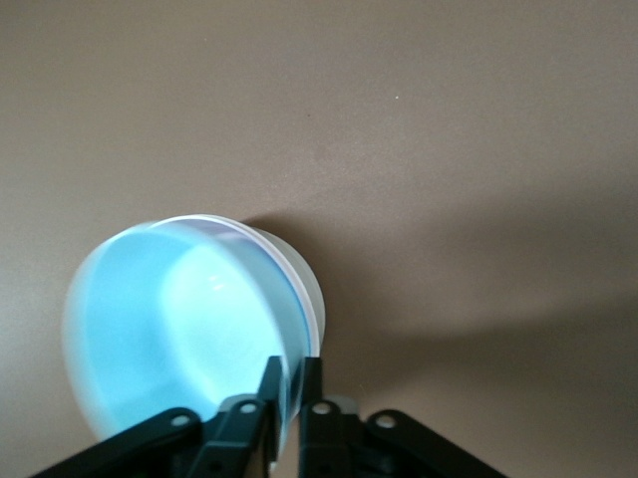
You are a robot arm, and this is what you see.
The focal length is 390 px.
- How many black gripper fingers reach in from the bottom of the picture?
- Two black gripper fingers reach in.
- How far does the camera sit from the point at (169,319) (mm)?
- 209 mm
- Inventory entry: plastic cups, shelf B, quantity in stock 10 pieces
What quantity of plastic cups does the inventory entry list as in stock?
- 10 pieces
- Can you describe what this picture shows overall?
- A black gripper is at the rim of a light blue, cup-like container, with a white rim just behind it. The background is a plain brownish-grey surface with soft shadows falling to the right.
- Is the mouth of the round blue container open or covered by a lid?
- Its mouth is open, with no lid on it.
- Estimate the true distance between the surface at (511,220) and the point at (169,319). Give it in mm.
- 184 mm
